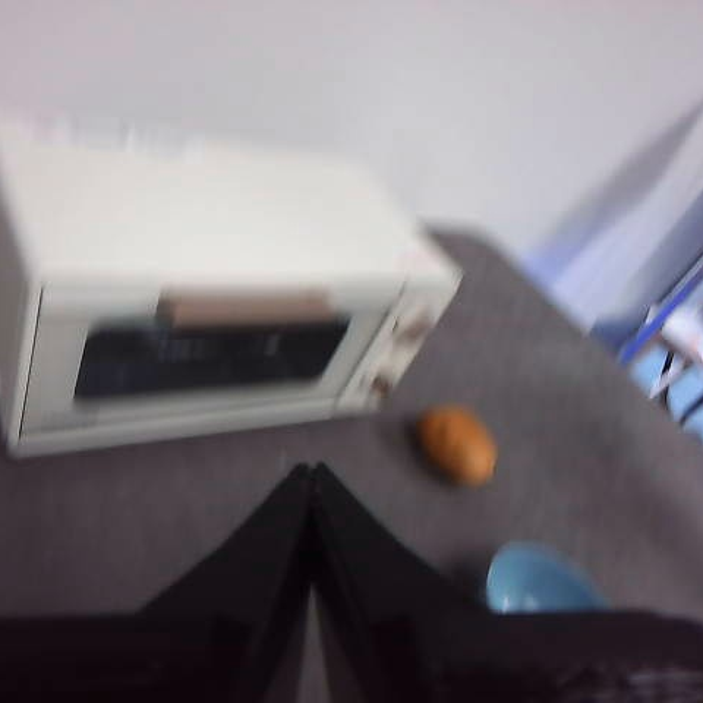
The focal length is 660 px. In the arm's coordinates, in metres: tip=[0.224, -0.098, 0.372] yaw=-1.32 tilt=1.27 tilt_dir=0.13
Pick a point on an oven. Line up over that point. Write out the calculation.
Oven: pixel (195, 300)
Where the gripper would land: below the picture
Gap right in the picture ~ -0.020 m
Gap up in the picture ~ 0.297 m
Picture right, in the arm's axes = (cos(yaw), sin(yaw)) = (cos(-1.32), sin(-1.32)) = (0.248, -0.969)
Picture up, in the arm's axes = (-sin(yaw), cos(yaw)) = (0.969, 0.248)
Move = gap right * picture right + gap up * picture up = -0.020 * (0.248, -0.969) + 0.297 * (0.969, 0.248) = (0.283, 0.093) m
Goal = tip + move = (0.224, -0.098) + (0.283, 0.093) = (0.507, -0.005) m
Length of the move = sqrt(0.283**2 + 0.093**2) = 0.298 m
Lined up before the move (within 0.02 m)? 0.298 >= 0.02, so no
